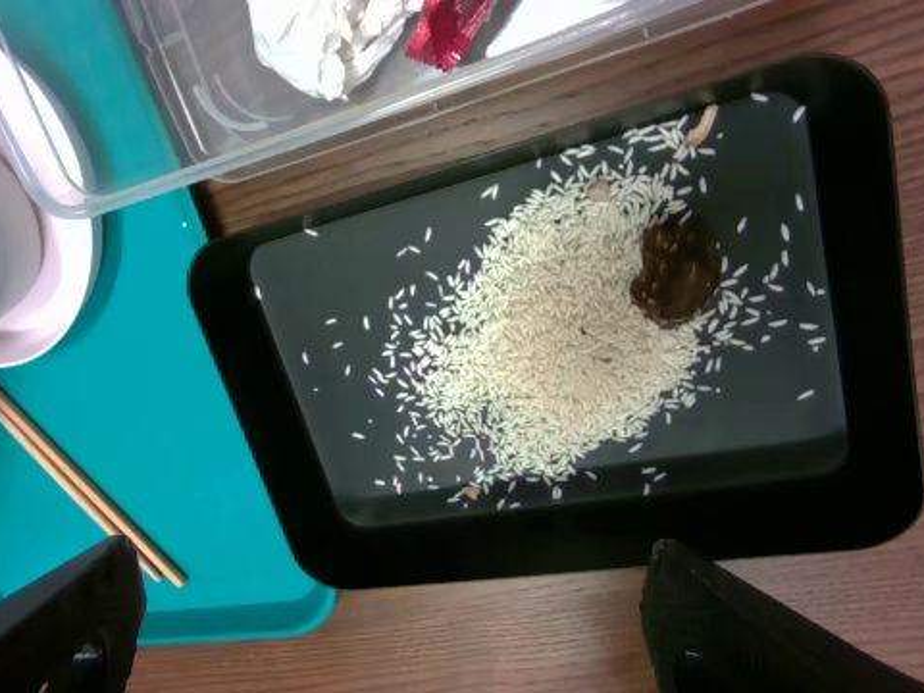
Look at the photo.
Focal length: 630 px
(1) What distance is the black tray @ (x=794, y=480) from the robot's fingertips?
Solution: About 26.1 centimeters.
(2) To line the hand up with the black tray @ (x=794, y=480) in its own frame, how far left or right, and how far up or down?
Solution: 18.1 centimeters right / 10.1 centimeters down.
